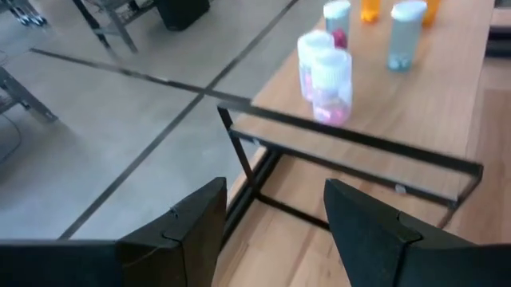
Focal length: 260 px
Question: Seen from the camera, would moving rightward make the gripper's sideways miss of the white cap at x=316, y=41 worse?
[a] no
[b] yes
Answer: a

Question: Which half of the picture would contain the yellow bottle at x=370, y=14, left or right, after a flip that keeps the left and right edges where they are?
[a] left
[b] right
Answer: b

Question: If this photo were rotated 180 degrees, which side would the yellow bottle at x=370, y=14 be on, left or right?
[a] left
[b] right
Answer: a

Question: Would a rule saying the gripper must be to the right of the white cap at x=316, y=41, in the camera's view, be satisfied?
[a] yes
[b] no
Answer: b

